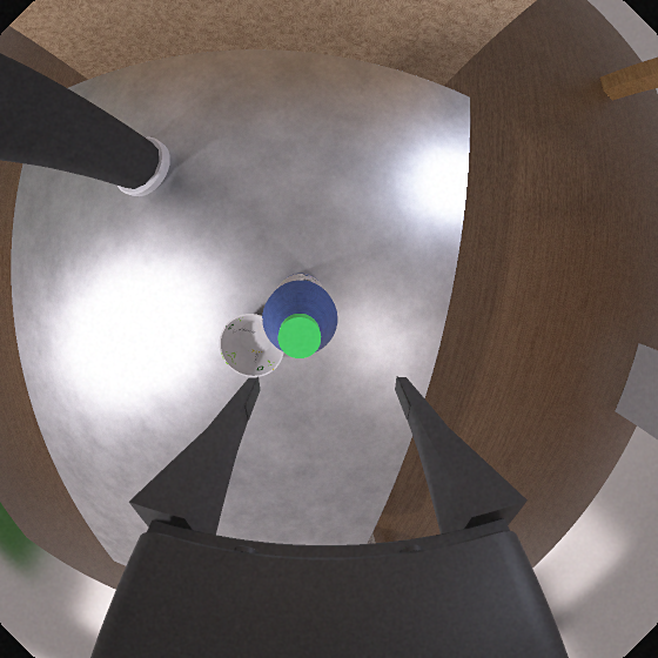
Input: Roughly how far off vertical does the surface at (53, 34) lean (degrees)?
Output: 0
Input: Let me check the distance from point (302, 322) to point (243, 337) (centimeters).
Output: 21
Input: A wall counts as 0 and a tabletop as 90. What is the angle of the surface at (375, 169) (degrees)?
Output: 90
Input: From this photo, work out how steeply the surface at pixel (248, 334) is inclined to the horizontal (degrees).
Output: 0
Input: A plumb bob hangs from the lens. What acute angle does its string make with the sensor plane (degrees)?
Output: 74
